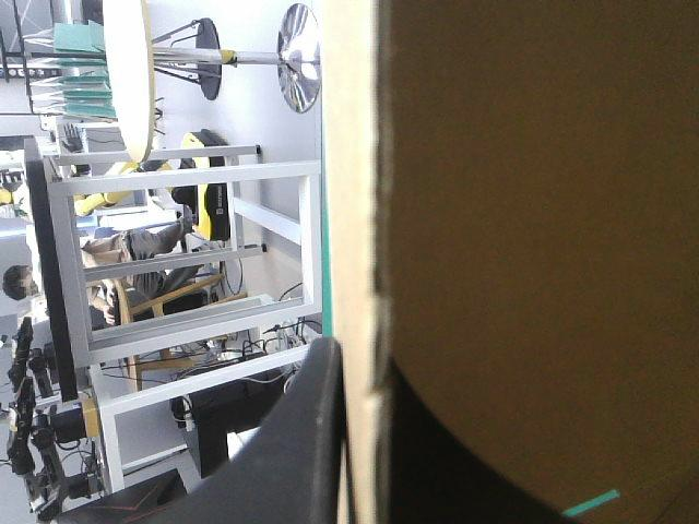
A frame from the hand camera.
(1) Please tell me the depth of the surface at (x=246, y=469) as seen from the camera. (Unit: m) Tell me briefly.
Solution: Approximately 0.070 metres.
(2) The surface at (x=459, y=496) closer than the surface at (x=425, y=414)? True or false?
Solution: True.
(3) From this vantage point, how far off is the surface at (x=358, y=368), in m? Tell me briefly.
Solution: Approximately 0.096 metres.
(4) For this image, determine the depth of the surface at (x=270, y=440). (Unit: m) Tell me briefly.
Solution: About 0.077 metres.
(5) What is the depth value of the surface at (x=445, y=484), in m? Tell me briefly.
Solution: Maybe 0.066 metres.
(6) What distance is the surface at (x=516, y=501) from the camera at, in m? Answer in a sentence.
Solution: It's roughly 0.062 metres from the lens.
